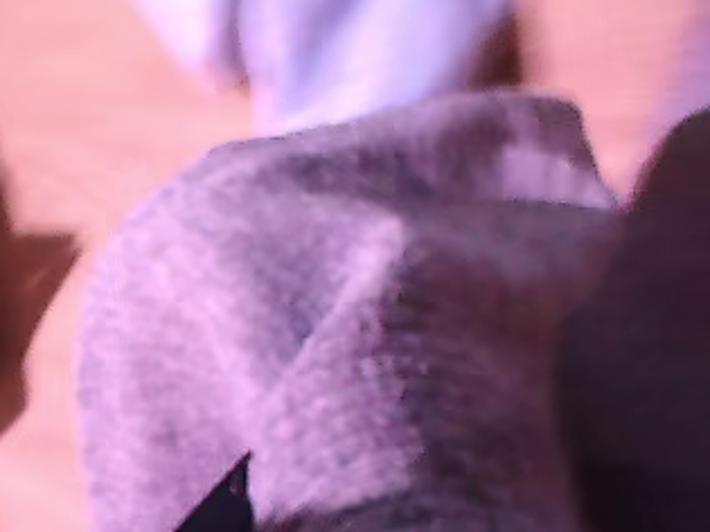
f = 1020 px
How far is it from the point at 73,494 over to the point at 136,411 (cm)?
16.1 cm
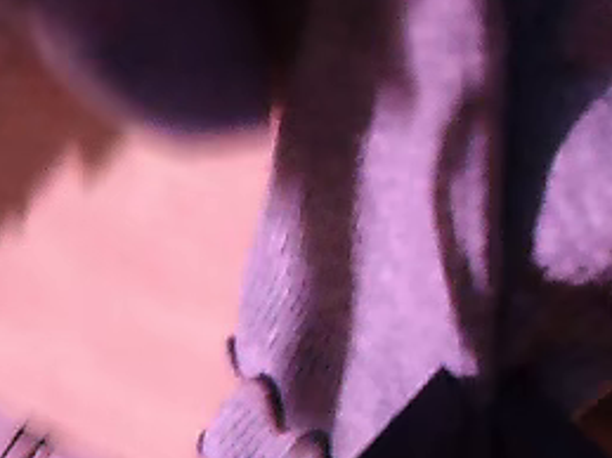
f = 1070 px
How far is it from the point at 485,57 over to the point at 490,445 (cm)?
5.3 cm
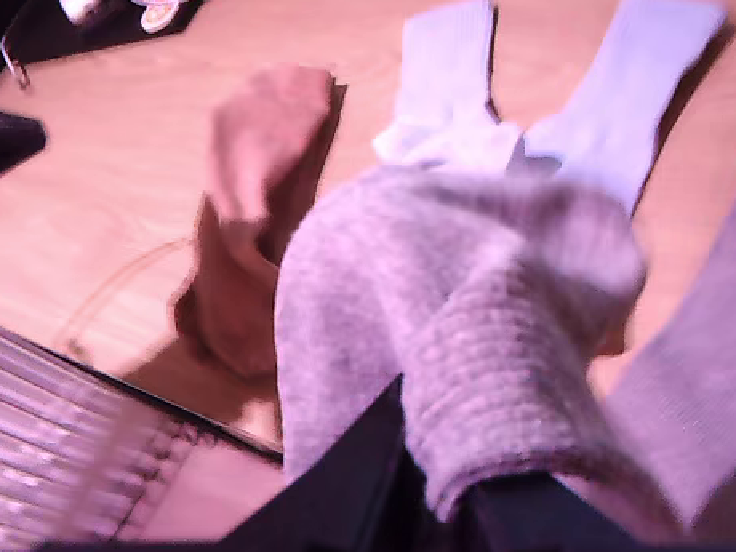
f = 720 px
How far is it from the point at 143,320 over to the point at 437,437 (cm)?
45.0 cm
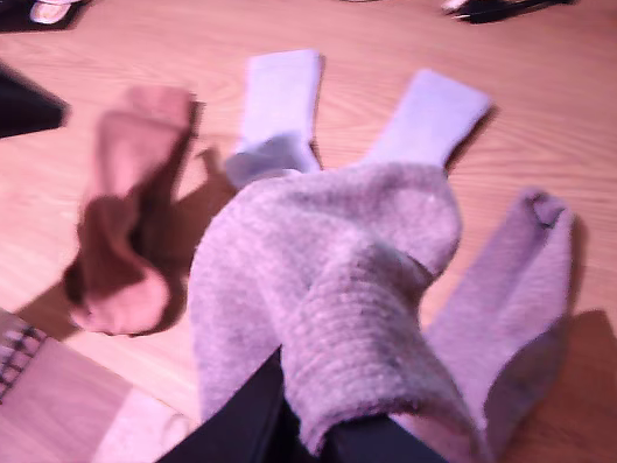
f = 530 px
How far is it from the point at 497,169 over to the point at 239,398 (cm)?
35.2 cm
